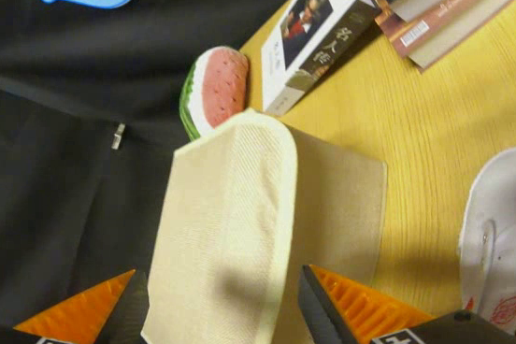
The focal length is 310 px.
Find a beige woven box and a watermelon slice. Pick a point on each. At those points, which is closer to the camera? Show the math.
Beige woven box: at (287, 194), depth ~ 19.4 cm
Watermelon slice: at (217, 79), depth ~ 59.0 cm
Compare the depths: 19.4 < 59.0
Answer: beige woven box
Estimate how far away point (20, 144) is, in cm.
101.5
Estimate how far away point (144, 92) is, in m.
1.049
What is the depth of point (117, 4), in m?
0.716
